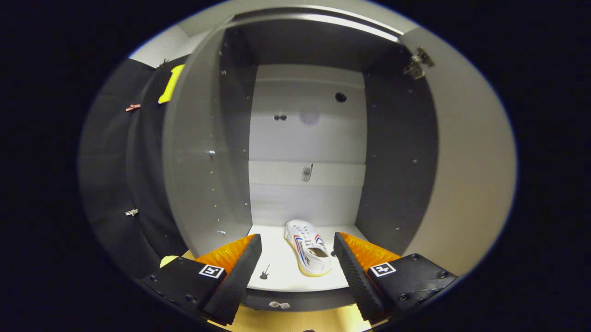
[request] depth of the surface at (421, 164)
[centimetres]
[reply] ~19.7cm
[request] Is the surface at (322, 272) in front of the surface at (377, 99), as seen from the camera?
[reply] yes
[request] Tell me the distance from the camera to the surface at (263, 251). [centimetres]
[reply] ~30.2cm
